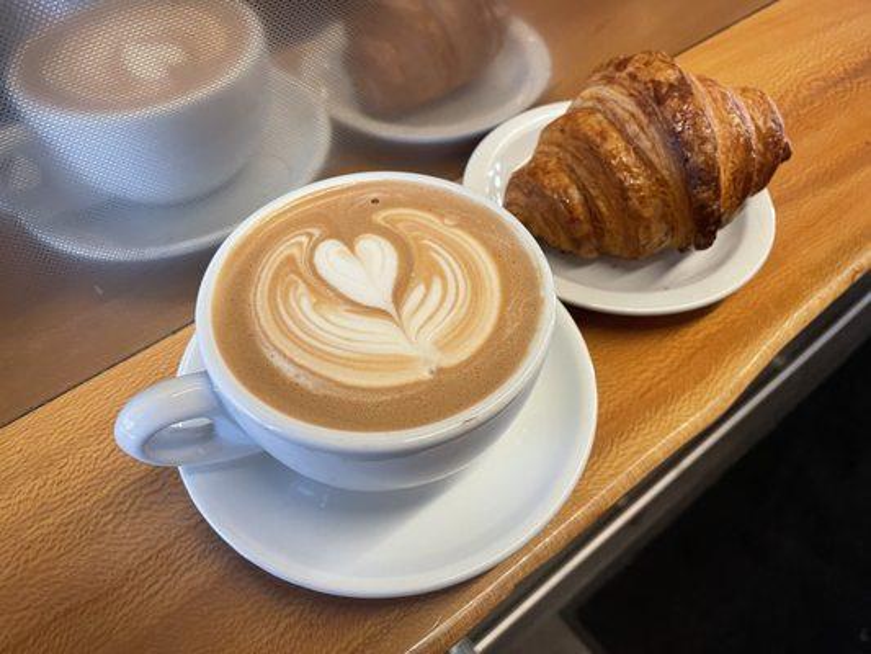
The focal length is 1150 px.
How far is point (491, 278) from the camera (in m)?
0.41
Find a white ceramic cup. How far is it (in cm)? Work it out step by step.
Pixel: (311, 438)
Endpoints: (115, 429), (543, 357)
Apparent span = sqrt((543 - 115)^2 + (429 - 357)^2) = 434 px
Physical span: about 14.1 cm
Distance from the camera = focal length * physical span / apparent span = 1150 * 14.1 / 434 = 37.4 cm
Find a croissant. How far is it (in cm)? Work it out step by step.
Pixel: (646, 161)
Endpoints: (505, 206), (780, 118)
Apparent span = sqrt((780 - 505)^2 + (206 - 118)^2) = 289 px
Physical span: about 12.6 cm
Distance from the camera = focal length * physical span / apparent span = 1150 * 12.6 / 289 = 50.1 cm
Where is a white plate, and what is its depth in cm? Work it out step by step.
Pixel: (414, 515)
Endpoints: (234, 548), (590, 447)
Apparent span = sqrt((590 - 234)^2 + (548 - 447)^2) = 370 px
Physical span: about 13.0 cm
Distance from the camera = focal length * physical span / apparent span = 1150 * 13.0 / 370 = 40.4 cm
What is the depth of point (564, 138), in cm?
51.6
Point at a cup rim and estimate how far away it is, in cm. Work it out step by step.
Pixel: (371, 437)
Endpoints: (201, 352), (551, 326)
Apparent span = sqrt((551 - 201)^2 + (352 - 326)^2) = 351 px
Physical span: about 11.1 cm
Distance from the camera = focal length * physical span / apparent span = 1150 * 11.1 / 351 = 36.4 cm
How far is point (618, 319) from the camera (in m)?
0.50
